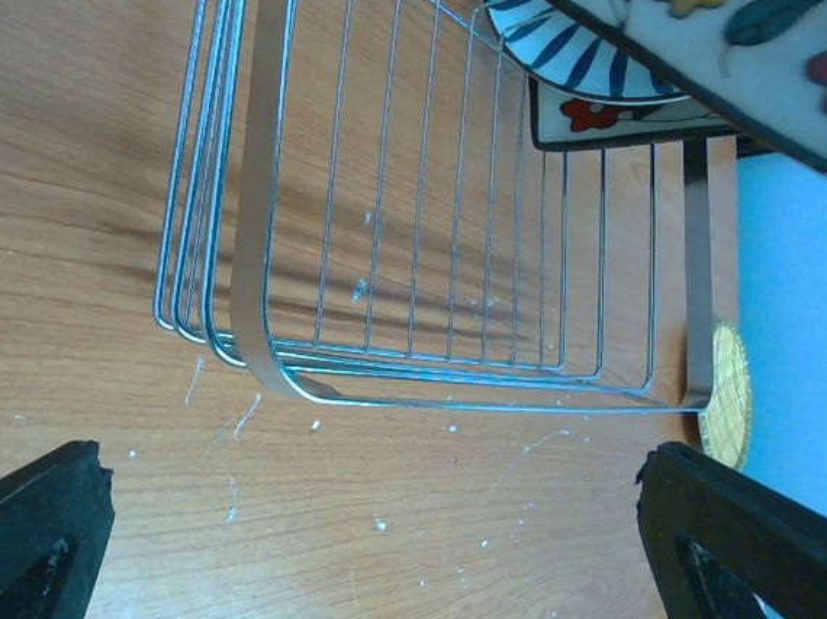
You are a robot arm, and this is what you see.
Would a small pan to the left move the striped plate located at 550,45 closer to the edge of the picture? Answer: yes
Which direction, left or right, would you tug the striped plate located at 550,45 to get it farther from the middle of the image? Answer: right
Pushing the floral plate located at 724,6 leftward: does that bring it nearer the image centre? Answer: yes
